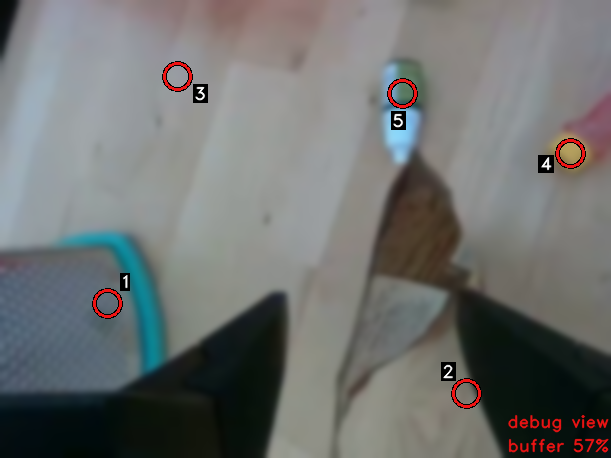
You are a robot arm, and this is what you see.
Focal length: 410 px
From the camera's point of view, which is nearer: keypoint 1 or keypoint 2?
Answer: I'd say keypoint 2.
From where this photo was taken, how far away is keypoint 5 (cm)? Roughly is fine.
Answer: Roughly 19 cm.
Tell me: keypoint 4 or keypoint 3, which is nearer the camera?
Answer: The closer one is keypoint 4.
